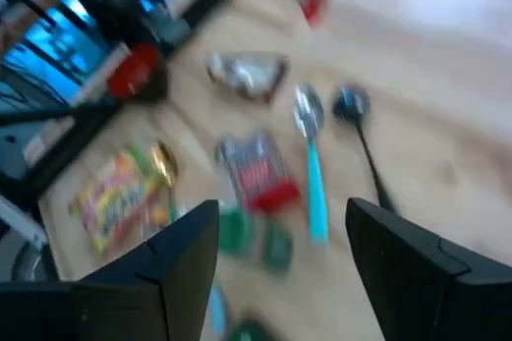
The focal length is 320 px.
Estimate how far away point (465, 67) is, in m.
0.355
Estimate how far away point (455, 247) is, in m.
0.074
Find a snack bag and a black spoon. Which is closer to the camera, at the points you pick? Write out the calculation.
Snack bag: pixel (113, 202), depth ~ 44.1 cm
Black spoon: pixel (351, 103), depth ~ 38.3 cm
Comparison: 38.3 < 44.1
Answer: black spoon
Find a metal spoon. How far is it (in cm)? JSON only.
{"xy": [307, 109], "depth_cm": 40.5}
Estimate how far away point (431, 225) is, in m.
0.299
